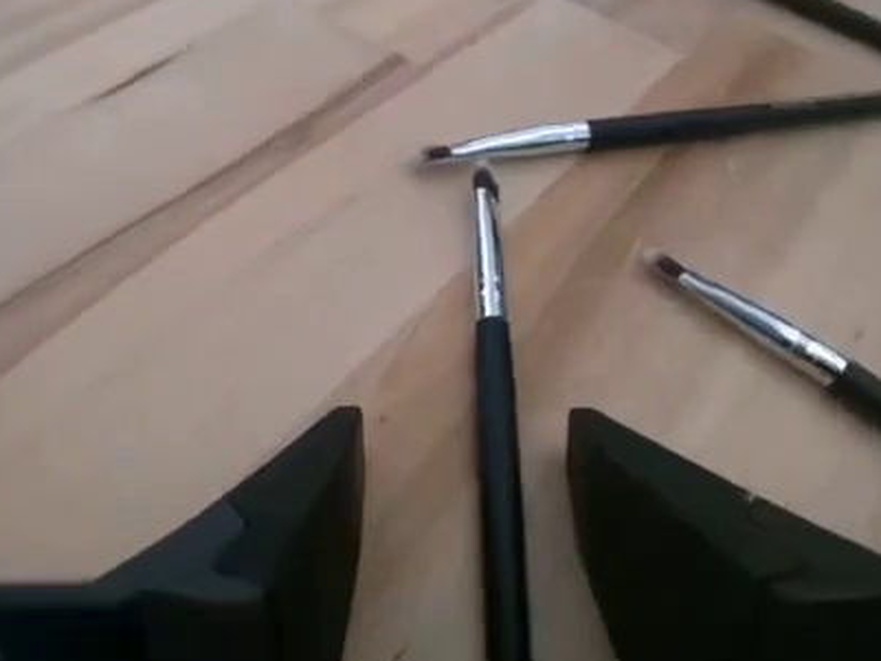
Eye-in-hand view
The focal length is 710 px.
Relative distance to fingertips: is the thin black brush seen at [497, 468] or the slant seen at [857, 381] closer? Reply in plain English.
The thin black brush — that one's closer.

